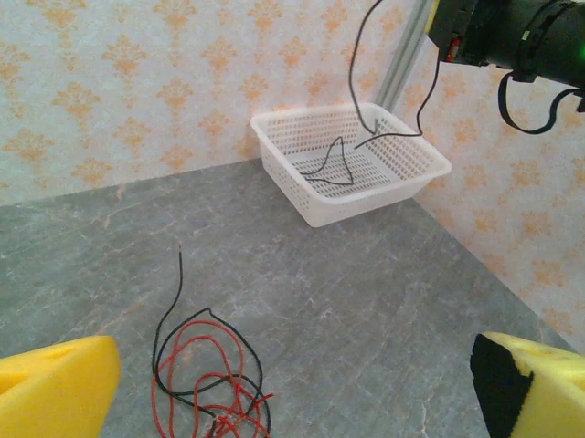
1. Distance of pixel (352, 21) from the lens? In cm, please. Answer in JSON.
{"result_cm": 65.9}
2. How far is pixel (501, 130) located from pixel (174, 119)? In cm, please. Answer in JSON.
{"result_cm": 58.9}
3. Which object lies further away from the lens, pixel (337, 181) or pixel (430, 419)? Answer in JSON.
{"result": "pixel (337, 181)"}
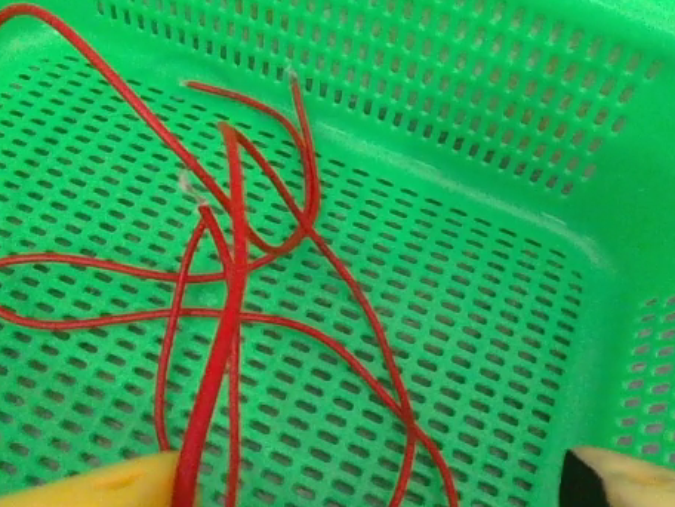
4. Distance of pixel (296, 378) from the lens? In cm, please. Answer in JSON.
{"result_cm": 21.4}
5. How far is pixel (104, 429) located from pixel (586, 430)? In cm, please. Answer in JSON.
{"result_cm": 17.2}
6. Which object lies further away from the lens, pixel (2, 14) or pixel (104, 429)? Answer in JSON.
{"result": "pixel (2, 14)"}
